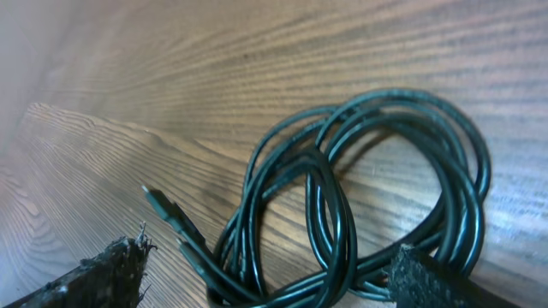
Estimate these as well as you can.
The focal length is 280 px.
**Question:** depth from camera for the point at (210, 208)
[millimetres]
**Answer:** about 210 mm

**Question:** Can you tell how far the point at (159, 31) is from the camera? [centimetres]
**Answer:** about 38.8 cm

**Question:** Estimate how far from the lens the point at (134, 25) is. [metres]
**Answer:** about 0.462 m

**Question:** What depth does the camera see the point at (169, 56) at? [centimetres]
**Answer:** about 34.2 cm

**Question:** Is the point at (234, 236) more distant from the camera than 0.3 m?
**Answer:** no

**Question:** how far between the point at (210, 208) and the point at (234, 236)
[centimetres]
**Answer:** about 4.5 cm

